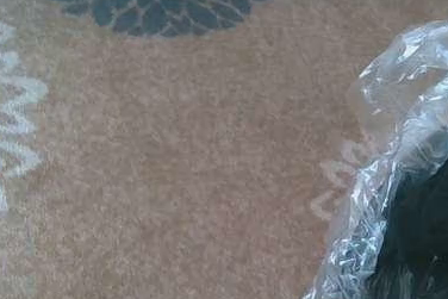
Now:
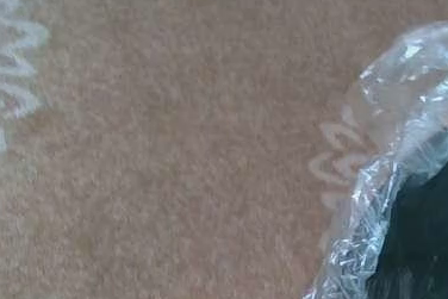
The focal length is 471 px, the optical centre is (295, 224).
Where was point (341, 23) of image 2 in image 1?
[337, 58]
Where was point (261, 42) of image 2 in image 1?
[258, 82]
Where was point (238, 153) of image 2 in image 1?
[239, 197]
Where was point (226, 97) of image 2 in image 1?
[225, 141]
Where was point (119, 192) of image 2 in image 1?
[121, 245]
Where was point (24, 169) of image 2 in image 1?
[26, 228]
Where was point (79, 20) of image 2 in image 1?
[76, 73]
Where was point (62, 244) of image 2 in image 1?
out of view
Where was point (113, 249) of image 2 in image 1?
out of view
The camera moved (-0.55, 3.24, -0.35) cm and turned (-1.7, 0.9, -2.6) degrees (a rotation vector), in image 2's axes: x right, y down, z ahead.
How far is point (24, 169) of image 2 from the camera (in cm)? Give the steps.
In image 1: (26, 228)
Lens distortion: small
With the camera's turn undone = (26, 228) rotated by (1.7, -0.9, 2.6) degrees = (16, 202)
Shift in y = 202 - 169 = 33 px
Pixels from centre = 202 - 224 = -22 px
Depth = (focal length · move down - pixels from centre · move ahead) / shift = (471 · 3.24 - (-22) · (-0.35)) / 33 = (1526.04 - 7.7) / 33 = 1518.34 / 33 = 46.0 cm
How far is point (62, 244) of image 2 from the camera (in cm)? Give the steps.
In image 1: out of view, so can't triangulate
Depth by eye ≈ 43.8 cm
